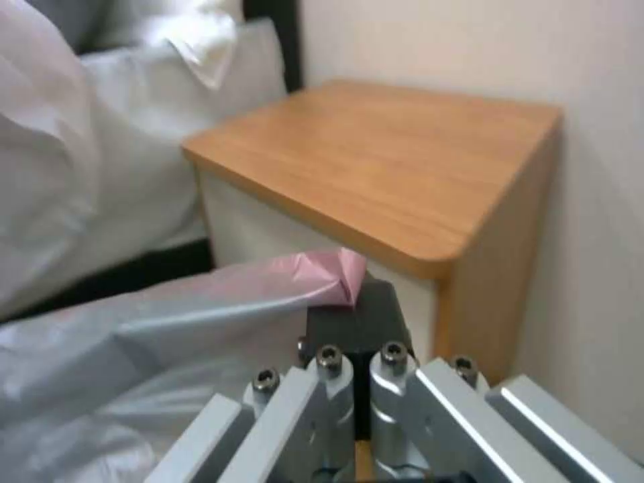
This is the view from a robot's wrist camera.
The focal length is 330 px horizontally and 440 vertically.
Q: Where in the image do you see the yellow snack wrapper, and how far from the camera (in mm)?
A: I can't see the yellow snack wrapper here.
Q: Which of the point at (x=284, y=245) or the point at (x=212, y=229) is the shorter distance from the camera?
A: The point at (x=284, y=245).
Q: Find a wooden tabletop and give the pixel.
A: (x=389, y=162)
Q: Depth to the point at (x=462, y=264), please.
A: 245 millimeters.
